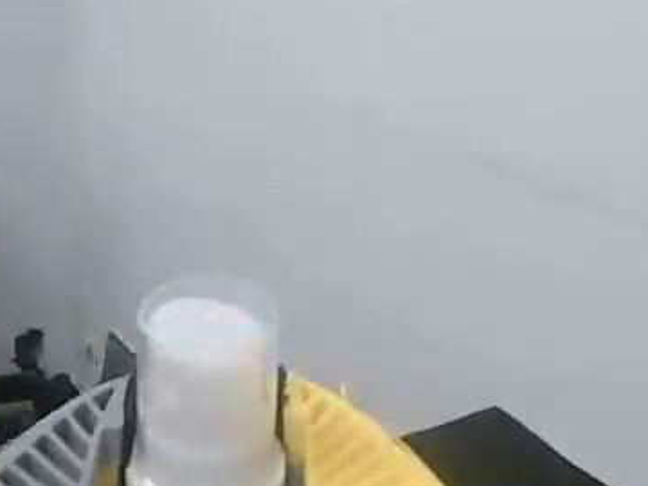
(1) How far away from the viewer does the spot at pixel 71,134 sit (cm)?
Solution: That's 147.4 cm.
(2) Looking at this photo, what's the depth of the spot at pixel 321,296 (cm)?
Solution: Close to 102.5 cm.
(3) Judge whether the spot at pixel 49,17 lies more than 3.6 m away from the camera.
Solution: Nope.
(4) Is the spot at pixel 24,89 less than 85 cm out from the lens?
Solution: Nope.
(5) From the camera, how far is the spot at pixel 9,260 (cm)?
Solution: It's 163.2 cm away.
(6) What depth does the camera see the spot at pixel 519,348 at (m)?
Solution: Maybe 0.823 m.
